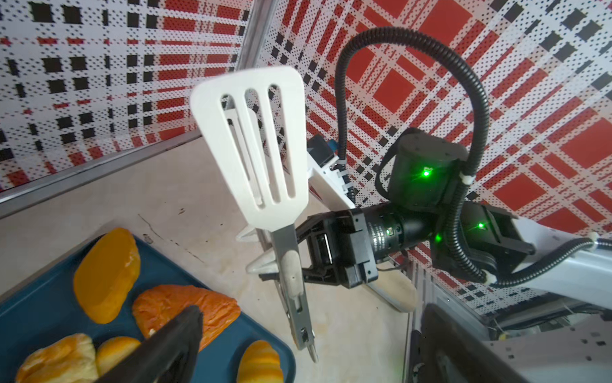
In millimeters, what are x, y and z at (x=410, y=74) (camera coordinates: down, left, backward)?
(-242, -233, -494)

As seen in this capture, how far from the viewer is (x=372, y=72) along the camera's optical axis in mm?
524

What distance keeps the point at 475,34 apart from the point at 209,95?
0.539 meters

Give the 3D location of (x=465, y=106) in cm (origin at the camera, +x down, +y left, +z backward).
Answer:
(-17.0, -34.5, -47.7)

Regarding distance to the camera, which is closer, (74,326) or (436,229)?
(436,229)

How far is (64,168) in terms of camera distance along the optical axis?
0.429 meters

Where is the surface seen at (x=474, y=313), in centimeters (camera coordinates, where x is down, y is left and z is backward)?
(35.4, -52.5, -69.3)

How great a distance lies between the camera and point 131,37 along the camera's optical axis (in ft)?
1.264

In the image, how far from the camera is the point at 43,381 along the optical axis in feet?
0.783

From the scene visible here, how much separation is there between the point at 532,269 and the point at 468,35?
0.419 meters

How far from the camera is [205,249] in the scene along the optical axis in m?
0.443

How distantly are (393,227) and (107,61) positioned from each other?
1.665 ft

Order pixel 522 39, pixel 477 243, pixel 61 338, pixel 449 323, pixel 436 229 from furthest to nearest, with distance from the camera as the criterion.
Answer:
pixel 522 39
pixel 61 338
pixel 436 229
pixel 477 243
pixel 449 323

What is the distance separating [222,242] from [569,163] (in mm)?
720

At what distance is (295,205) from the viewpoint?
0.146m

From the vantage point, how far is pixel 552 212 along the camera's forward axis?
1.619 feet

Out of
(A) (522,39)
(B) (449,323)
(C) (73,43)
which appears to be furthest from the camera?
(A) (522,39)

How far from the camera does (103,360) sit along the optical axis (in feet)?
0.910

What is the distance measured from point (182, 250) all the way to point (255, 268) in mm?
275

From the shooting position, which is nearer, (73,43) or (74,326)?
(74,326)

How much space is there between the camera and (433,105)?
1.646 feet

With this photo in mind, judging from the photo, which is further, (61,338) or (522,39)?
(522,39)

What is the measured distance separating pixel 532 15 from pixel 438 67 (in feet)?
0.488
